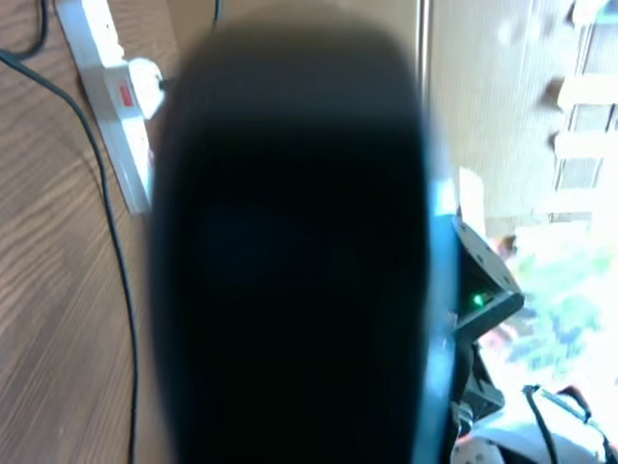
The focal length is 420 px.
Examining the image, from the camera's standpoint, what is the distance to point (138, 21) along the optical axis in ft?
1.734

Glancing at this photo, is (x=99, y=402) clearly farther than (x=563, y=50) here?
No

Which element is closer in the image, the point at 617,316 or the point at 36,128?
the point at 36,128

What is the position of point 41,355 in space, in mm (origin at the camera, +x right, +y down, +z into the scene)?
(-177, 81, 273)

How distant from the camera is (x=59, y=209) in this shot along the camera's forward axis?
31.2 cm

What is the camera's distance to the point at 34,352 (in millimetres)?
266

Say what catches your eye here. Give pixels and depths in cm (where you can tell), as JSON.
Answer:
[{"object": "red switch", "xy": [125, 94], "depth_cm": 36.4}, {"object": "cable", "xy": [121, 258]}, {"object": "phone", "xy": [291, 258]}]

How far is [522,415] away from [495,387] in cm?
6.6

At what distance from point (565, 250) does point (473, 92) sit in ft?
1.651

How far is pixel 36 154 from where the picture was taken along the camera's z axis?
29.4cm

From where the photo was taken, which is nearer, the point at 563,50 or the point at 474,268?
the point at 474,268

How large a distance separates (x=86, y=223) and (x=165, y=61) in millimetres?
377

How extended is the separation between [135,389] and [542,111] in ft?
2.904

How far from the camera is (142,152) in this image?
425 mm

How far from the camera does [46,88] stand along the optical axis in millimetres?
314

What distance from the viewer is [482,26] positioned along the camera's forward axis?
2.500 ft

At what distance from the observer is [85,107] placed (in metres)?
0.369

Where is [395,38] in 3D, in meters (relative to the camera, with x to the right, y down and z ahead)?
(0.159, -0.354, 0.763)
